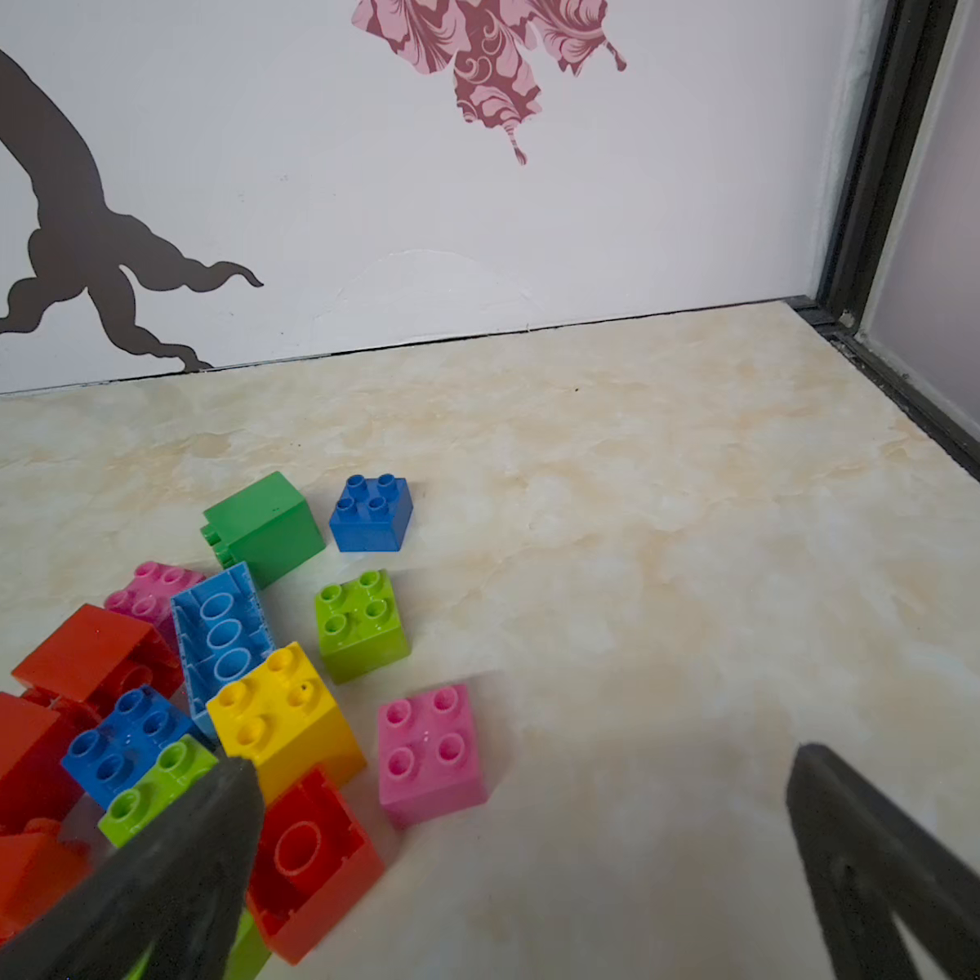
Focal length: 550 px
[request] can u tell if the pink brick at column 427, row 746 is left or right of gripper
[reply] Left
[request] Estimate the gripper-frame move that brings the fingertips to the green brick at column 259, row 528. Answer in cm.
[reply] 12.4 cm to the left, 4.7 cm down, 15.2 cm forward
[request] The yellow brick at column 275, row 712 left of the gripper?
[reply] Yes
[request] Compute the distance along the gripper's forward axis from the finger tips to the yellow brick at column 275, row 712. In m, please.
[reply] ~0.064 m
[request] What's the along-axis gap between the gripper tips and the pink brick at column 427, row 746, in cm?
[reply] ~6.4 cm
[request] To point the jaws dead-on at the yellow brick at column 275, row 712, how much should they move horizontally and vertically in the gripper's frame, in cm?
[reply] 8.2 cm to the left, 5.8 cm down
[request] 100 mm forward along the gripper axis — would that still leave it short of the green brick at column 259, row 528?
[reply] Yes
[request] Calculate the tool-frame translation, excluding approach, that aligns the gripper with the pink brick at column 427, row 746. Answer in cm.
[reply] 3.4 cm to the left, 7.2 cm down
